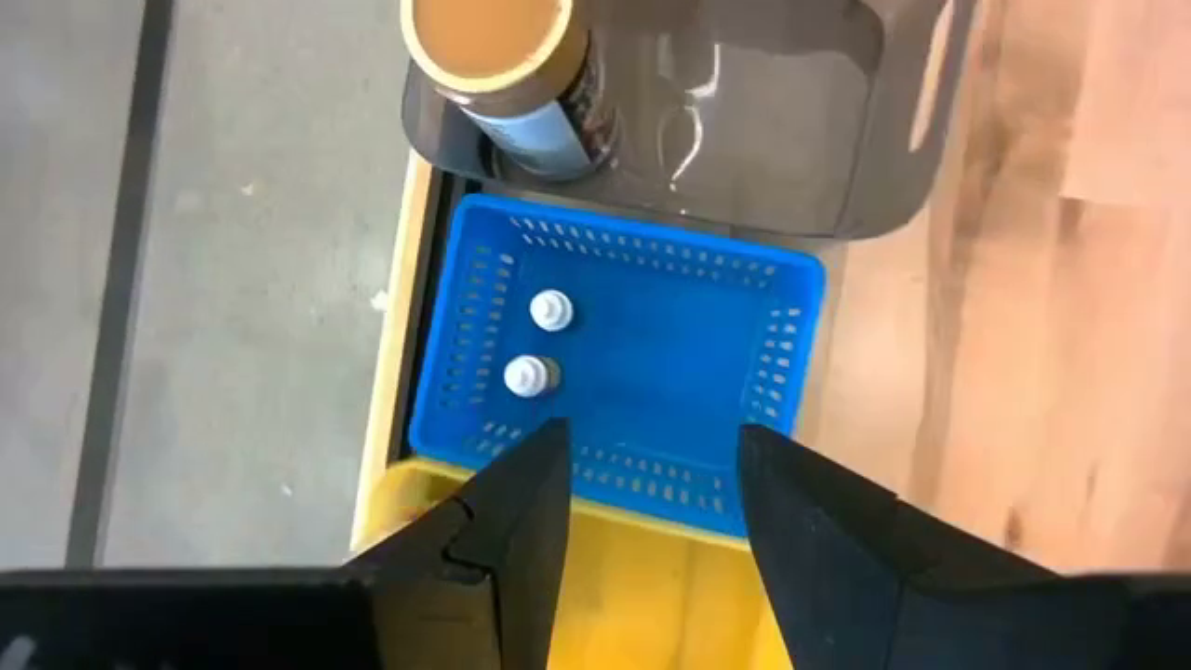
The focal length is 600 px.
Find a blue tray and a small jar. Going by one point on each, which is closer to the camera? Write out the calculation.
Blue tray: at (680, 352), depth ≈ 29.6 cm
Small jar: at (507, 56), depth ≈ 19.2 cm
Compare the depths: 19.2 < 29.6
Closer to the camera: small jar
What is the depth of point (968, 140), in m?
0.276
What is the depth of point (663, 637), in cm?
29.6
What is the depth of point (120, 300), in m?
1.300
